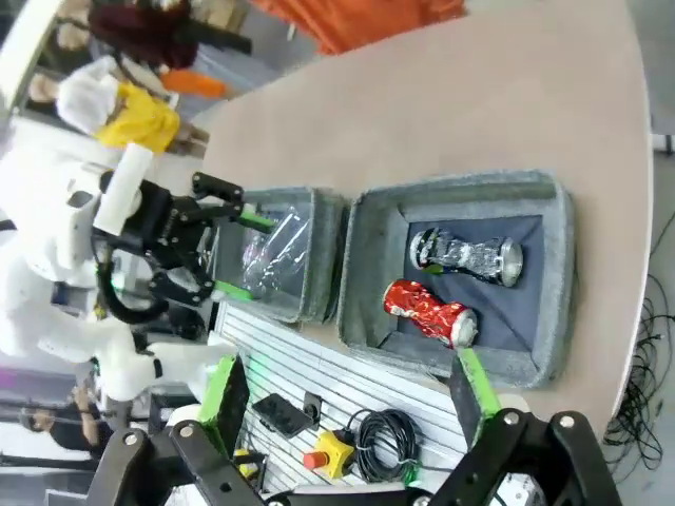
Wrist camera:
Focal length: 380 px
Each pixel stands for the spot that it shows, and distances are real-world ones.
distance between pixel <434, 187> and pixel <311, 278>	234 millimeters
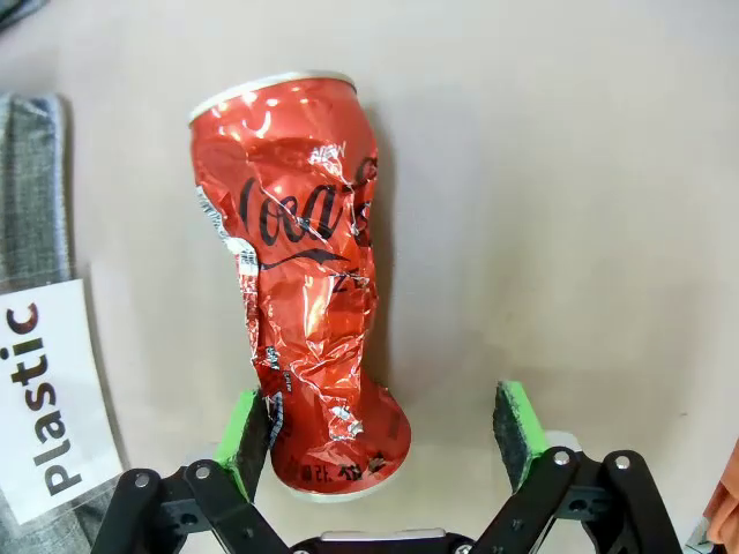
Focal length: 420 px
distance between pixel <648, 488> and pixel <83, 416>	226 millimeters
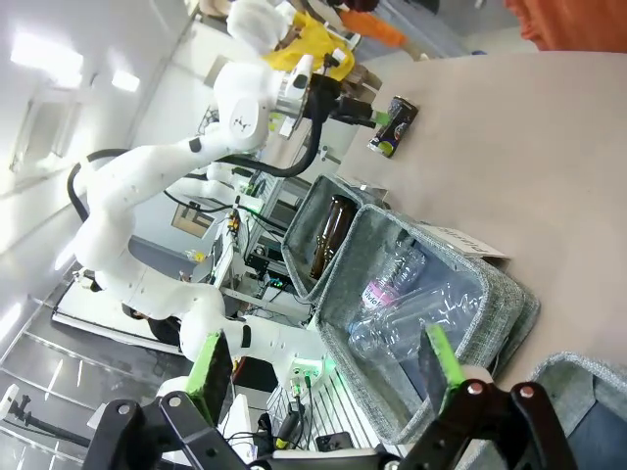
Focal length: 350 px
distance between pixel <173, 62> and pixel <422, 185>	5067 millimeters
